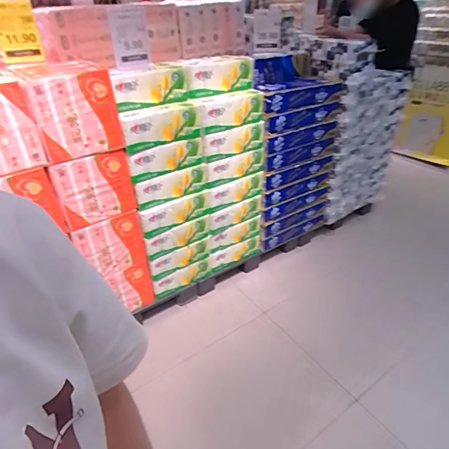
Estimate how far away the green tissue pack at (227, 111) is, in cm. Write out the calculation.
Edges: (199, 114), (263, 100)
True size ~ 31.4 cm
Apparent size = sqrt((263 - 199)**2 + (114 - 100)**2) = 66 px
Focal length ~ 340 px
Depth = focal length * true size / apparent size = 340 * 31.4 / 66 = 161.8 cm
